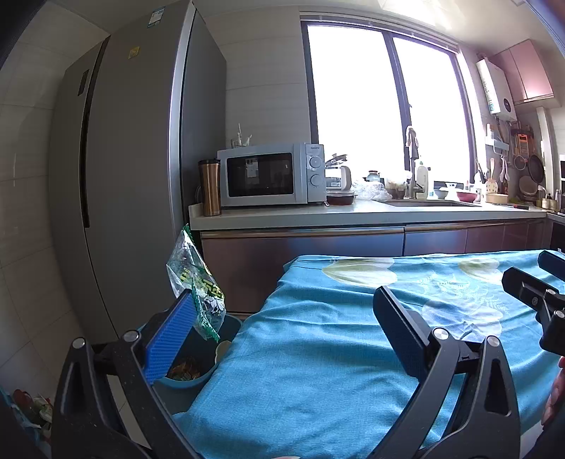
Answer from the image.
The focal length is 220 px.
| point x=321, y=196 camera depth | 89.8 cm |
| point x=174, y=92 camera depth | 55.9 cm |
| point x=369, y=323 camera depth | 26.3 cm |
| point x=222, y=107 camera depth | 108.3 cm |
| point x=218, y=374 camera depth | 18.5 cm |
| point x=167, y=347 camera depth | 7.4 cm |
